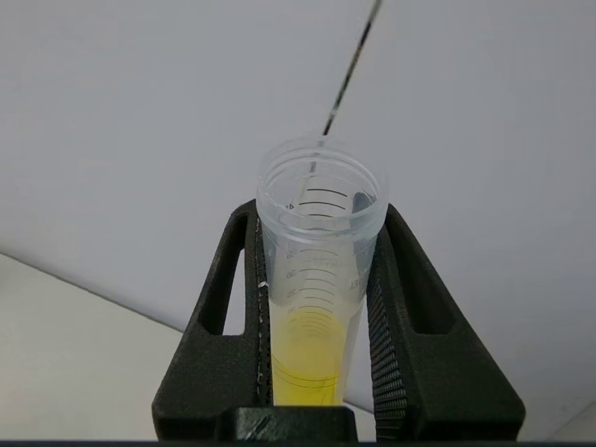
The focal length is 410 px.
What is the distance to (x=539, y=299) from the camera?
16.35 inches

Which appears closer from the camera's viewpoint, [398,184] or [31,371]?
[398,184]

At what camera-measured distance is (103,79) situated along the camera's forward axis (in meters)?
0.39

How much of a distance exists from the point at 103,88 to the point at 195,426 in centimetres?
40.6

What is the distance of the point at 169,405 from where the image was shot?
0.221 feet

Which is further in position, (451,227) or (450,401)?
(451,227)

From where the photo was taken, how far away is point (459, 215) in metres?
0.39

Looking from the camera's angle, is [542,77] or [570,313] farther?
[570,313]

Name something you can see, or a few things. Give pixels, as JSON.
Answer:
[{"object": "yellow test tube", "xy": [315, 298]}]

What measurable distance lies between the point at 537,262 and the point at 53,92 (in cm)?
51.2

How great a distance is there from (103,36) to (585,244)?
48.3 cm

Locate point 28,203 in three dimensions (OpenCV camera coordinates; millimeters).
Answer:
(-337, -25, 486)

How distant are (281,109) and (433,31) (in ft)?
0.45

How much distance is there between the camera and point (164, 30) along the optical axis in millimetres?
354

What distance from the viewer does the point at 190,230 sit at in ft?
1.50

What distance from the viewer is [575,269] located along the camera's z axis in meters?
0.39

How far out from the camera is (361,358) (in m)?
0.50

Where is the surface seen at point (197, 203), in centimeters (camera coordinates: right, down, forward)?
(-11.1, -2.1, 43.7)
